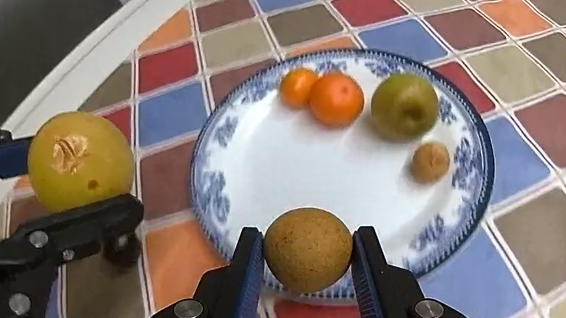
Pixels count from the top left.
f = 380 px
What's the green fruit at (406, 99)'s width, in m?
0.047 m.

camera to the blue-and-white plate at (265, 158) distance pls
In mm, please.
283 mm.

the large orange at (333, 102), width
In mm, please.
40 mm.

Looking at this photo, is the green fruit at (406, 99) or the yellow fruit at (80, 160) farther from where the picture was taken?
The green fruit.

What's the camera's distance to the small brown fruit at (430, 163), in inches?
9.4 in.

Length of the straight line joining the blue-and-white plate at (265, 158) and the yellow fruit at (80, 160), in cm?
16.9 cm.

